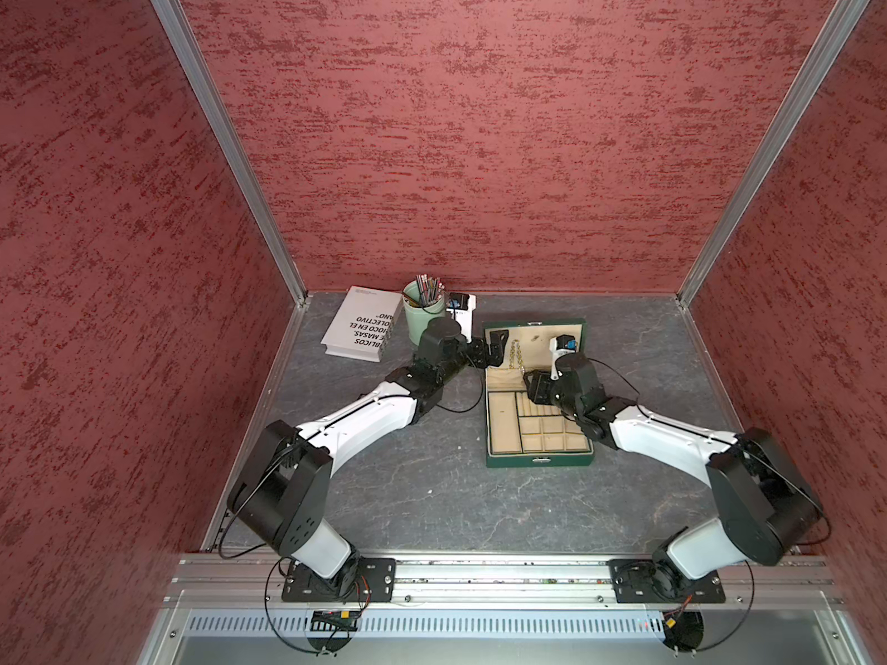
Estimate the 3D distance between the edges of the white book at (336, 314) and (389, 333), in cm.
16.4
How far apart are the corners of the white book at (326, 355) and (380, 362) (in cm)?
15.6
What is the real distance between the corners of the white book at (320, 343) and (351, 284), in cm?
21.0
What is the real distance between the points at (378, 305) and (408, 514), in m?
0.56
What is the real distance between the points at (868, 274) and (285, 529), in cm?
96.8
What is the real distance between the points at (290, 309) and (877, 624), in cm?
147.9
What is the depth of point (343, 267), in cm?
119.7
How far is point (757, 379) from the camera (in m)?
0.96
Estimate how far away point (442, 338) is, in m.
0.64
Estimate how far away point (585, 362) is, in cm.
70.0
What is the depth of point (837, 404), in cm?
75.1
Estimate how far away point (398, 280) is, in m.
1.24
